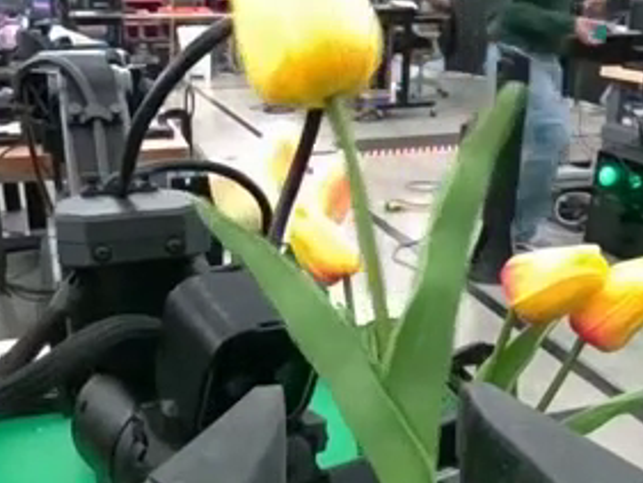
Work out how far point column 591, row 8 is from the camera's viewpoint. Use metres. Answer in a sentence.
In this image, the depth of point column 591, row 8 is roughly 3.80 m.

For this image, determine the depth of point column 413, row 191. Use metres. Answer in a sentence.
Relative to the camera, point column 413, row 191 sits at a depth of 4.31 m.

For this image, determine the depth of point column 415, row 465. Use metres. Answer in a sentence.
The z-distance from the camera to point column 415, row 465 is 0.18 m.

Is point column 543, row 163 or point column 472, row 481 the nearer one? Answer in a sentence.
For point column 543, row 163 versus point column 472, row 481, closer to the camera is point column 472, row 481.

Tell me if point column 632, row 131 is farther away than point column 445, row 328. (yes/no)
Yes

